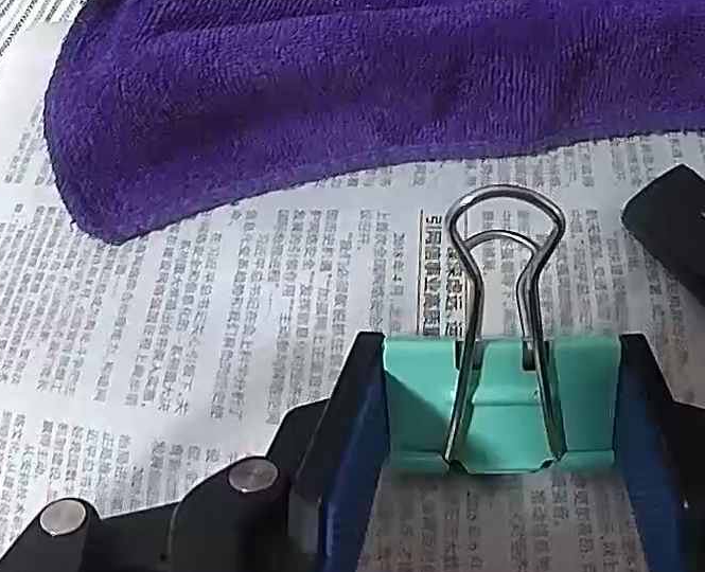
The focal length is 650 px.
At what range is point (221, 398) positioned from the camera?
13.4cm

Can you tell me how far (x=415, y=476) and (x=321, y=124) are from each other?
0.253ft

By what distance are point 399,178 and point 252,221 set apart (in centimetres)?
3.6

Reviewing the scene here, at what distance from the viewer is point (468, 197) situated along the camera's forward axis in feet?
0.469

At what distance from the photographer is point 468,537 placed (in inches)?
4.39

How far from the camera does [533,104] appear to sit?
0.136 metres

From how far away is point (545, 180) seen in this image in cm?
14.6

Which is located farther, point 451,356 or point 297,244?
point 297,244

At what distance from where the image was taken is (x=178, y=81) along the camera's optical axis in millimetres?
132

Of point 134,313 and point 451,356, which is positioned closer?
point 451,356

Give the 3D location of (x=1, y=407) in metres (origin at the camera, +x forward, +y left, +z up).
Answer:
(0.140, 0.086, -0.031)

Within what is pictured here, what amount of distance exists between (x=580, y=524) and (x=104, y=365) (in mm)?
105

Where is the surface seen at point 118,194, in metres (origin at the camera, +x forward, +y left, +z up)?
(0.147, 0.056, 0.020)

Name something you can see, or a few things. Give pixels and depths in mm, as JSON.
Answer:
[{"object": "newspaper", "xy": [108, 332], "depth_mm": 146}, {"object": "mint binder clip", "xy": [500, 411], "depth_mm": 109}]

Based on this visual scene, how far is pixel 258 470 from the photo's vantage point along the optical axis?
8.4 centimetres

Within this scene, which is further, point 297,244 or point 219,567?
point 297,244

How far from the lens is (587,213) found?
0.140 metres

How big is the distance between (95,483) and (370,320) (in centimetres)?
7.0
